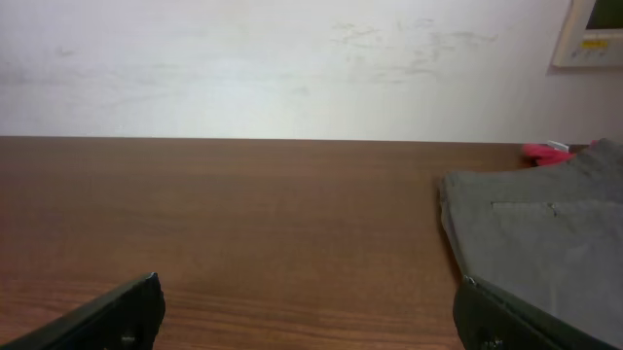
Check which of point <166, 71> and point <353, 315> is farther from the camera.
point <166, 71>
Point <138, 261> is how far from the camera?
0.352 meters
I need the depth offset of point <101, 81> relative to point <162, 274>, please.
0.287 meters
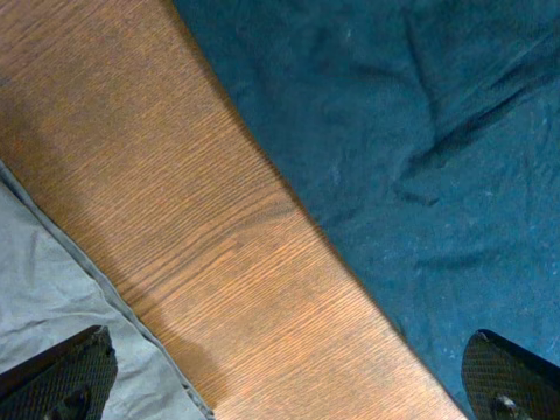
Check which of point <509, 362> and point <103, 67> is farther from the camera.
point <103, 67>
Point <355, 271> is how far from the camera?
0.260 meters
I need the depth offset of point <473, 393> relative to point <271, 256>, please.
-0.177 meters
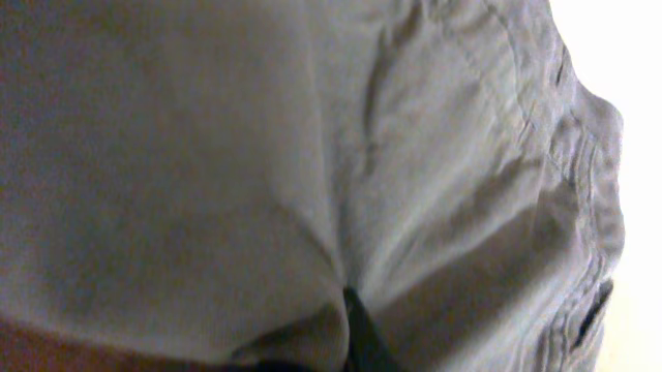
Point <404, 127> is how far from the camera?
0.168 meters
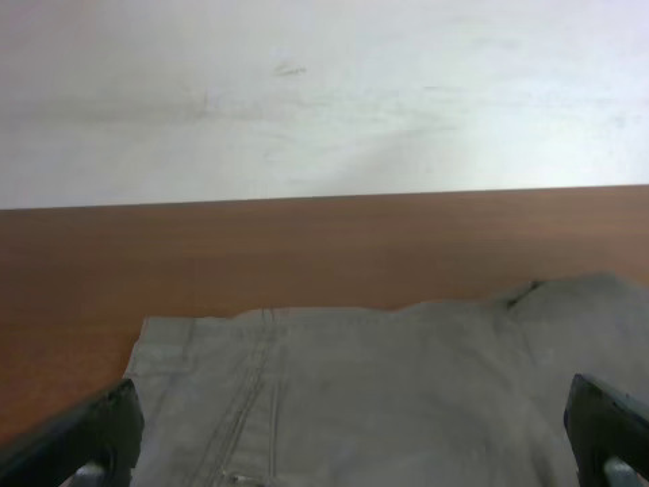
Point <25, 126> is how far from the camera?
0.589 meters
